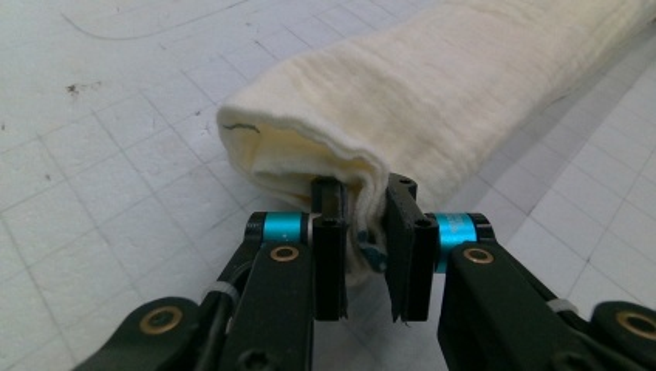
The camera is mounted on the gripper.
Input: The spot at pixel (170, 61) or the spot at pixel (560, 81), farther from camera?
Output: the spot at pixel (170, 61)
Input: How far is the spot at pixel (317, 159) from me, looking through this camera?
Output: 3.5 in
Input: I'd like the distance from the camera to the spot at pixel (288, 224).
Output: 3.2 in
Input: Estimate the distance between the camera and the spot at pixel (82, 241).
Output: 4.2 in
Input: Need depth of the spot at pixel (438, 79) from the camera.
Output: 4.2 in
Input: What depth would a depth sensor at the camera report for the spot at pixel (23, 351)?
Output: 3.5 in
